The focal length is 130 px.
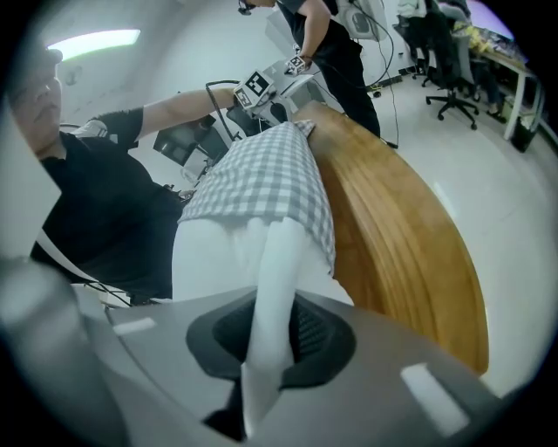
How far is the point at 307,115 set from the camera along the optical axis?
0.51 metres

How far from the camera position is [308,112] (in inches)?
20.70

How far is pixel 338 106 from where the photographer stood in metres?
1.23
